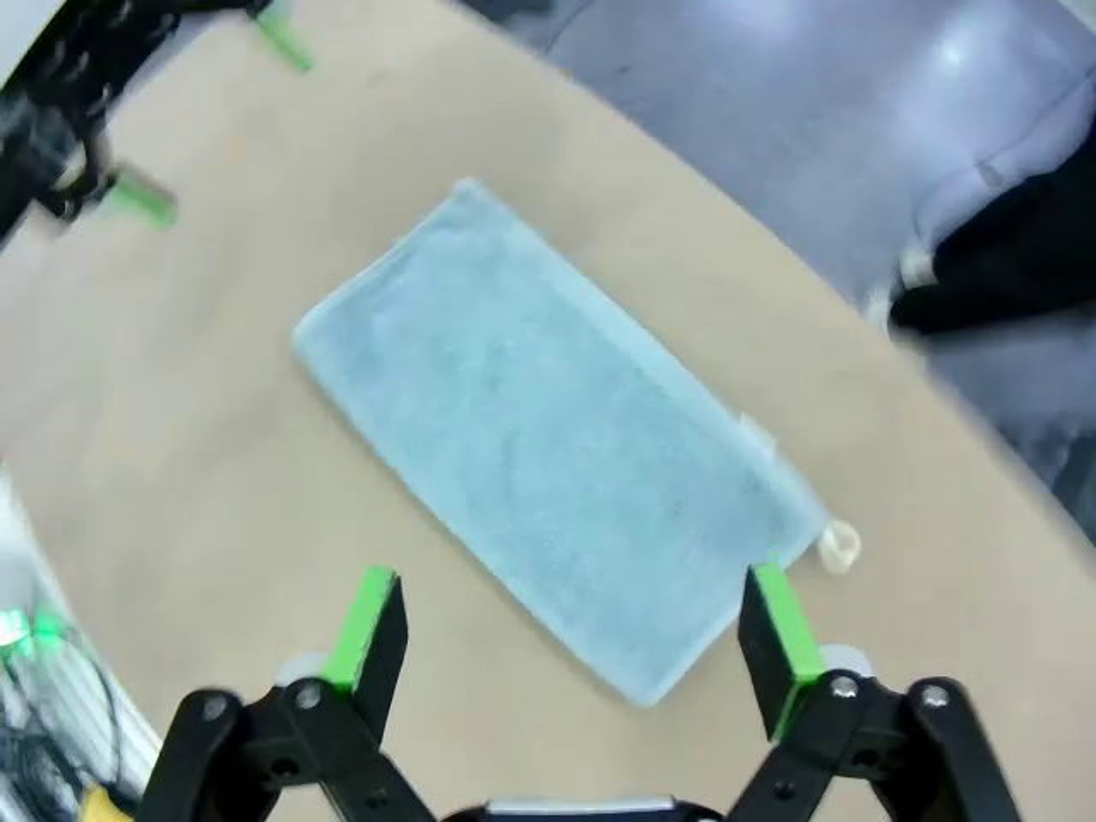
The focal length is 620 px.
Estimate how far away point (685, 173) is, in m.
0.42
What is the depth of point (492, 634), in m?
0.37
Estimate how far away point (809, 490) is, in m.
0.38
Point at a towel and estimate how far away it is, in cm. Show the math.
Location: (548, 439)
Endpoints: (456, 534), (650, 336)
Apparent size = √((650 - 456)² + (534 - 336)²) = 277 px
Physical size ≈ 17.8 cm
Depth = focal length × physical size / apparent size = 620 × 17.8 / 277 = 39.8 cm
